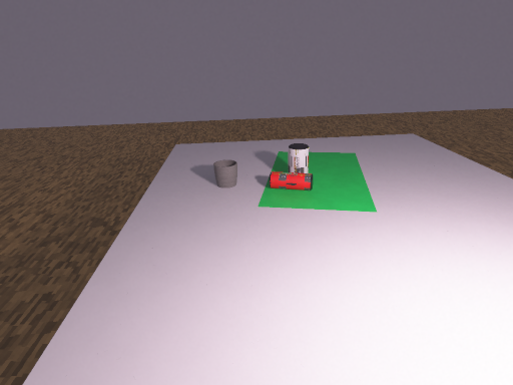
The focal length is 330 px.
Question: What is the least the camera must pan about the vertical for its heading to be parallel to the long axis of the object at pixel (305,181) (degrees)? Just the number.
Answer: 76

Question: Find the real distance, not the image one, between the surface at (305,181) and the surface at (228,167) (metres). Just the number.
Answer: 0.24

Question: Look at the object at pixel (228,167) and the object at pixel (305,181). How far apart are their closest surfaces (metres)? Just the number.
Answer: 0.11

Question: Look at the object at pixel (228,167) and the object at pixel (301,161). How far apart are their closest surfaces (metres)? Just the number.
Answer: 0.17

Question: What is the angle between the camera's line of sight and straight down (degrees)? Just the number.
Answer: 67

